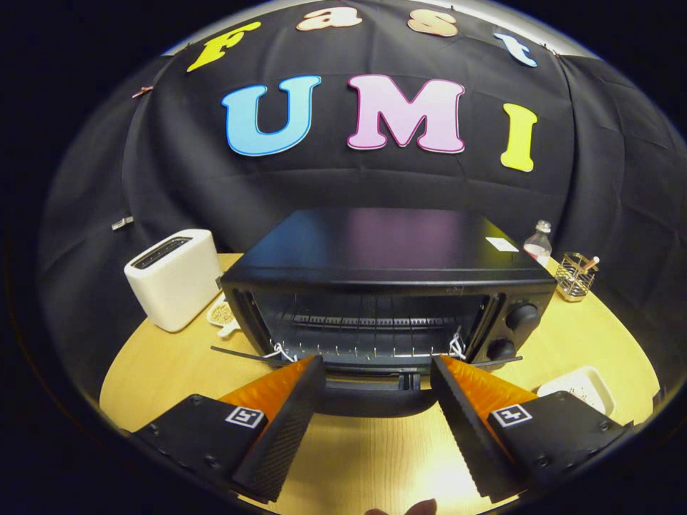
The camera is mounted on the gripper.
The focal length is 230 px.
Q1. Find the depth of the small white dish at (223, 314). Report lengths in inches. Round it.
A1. Approximately 16 in

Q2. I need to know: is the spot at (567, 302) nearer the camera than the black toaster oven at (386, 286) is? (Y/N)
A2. N

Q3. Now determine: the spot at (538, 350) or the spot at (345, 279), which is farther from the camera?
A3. The spot at (538, 350)

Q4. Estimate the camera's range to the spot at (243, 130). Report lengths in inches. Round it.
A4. Approximately 24 in

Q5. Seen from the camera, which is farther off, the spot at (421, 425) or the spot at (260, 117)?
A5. The spot at (260, 117)

